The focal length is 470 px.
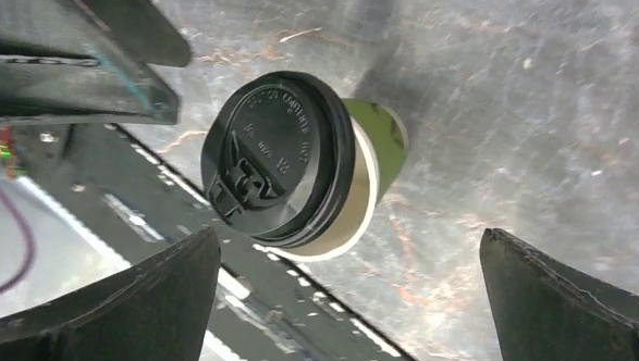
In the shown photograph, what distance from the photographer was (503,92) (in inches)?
11.38

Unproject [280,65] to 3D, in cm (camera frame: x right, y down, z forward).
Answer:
(-2.8, -8.5, 35.2)

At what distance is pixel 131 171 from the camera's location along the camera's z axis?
0.441 metres

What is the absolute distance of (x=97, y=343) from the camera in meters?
0.082

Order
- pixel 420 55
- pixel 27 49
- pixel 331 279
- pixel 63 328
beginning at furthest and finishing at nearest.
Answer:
pixel 331 279
pixel 420 55
pixel 27 49
pixel 63 328

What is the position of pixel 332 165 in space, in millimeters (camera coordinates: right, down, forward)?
(6, -7, 217)

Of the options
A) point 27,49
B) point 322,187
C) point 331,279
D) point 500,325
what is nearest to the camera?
point 500,325

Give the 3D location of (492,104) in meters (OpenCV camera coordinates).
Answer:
(0.111, -0.048, 0.294)

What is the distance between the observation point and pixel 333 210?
0.722 ft

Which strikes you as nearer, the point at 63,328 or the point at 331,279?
the point at 63,328

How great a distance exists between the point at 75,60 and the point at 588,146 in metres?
0.272

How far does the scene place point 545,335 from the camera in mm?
97

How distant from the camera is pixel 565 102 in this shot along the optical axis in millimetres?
275

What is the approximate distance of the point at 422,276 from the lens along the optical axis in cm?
34.4

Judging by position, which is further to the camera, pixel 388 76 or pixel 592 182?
pixel 388 76

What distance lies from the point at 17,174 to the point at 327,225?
425 millimetres

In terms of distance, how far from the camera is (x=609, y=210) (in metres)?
0.278

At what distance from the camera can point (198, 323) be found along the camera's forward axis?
13.1 centimetres

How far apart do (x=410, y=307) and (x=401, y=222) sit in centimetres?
6.8

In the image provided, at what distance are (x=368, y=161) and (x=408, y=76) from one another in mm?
115

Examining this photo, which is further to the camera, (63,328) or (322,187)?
(322,187)

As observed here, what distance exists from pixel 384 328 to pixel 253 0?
0.270 m

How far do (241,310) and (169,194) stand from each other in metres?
0.122
